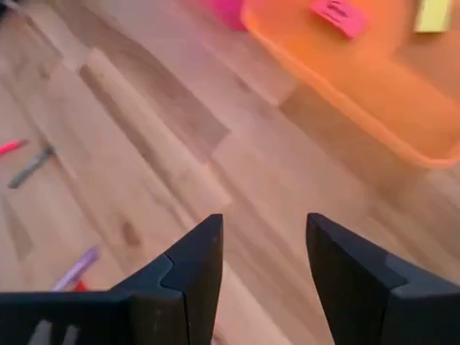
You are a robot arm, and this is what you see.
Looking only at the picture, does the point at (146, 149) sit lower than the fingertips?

No.

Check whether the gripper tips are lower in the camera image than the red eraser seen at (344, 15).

Yes.

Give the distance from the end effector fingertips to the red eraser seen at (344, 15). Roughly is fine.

24cm, roughly.

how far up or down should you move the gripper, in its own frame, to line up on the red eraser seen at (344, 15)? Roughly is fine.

Go 9cm up.

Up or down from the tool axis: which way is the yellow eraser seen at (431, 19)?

You'd move up.

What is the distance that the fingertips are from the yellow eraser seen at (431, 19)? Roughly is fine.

About 24cm straight-line.

